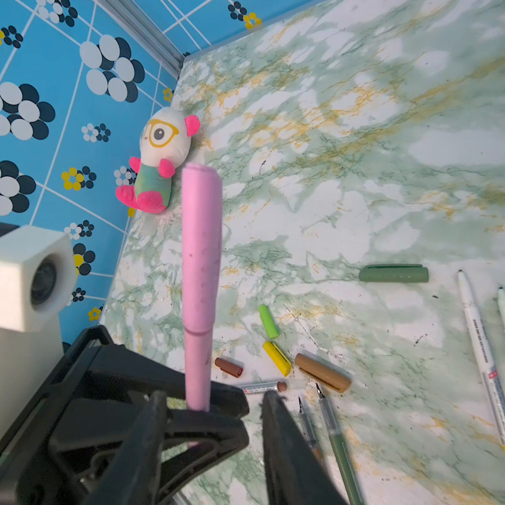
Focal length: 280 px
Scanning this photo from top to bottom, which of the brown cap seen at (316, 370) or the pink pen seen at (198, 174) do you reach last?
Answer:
the brown cap
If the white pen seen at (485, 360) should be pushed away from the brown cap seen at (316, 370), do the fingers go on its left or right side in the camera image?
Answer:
left
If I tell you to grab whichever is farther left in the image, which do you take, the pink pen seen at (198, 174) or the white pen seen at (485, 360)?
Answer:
the pink pen
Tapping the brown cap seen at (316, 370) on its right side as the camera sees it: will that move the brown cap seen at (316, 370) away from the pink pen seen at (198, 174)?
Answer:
no
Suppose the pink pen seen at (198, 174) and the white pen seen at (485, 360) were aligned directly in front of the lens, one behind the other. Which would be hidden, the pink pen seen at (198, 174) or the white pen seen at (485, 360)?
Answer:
the white pen
